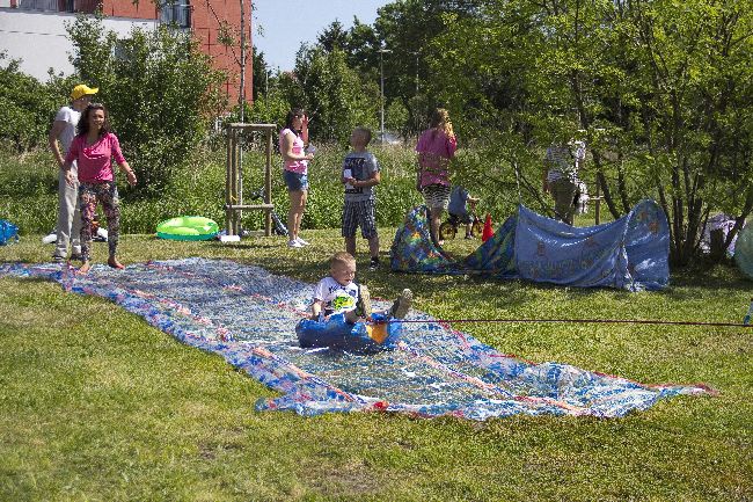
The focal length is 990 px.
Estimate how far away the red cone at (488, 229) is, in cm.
1361.7
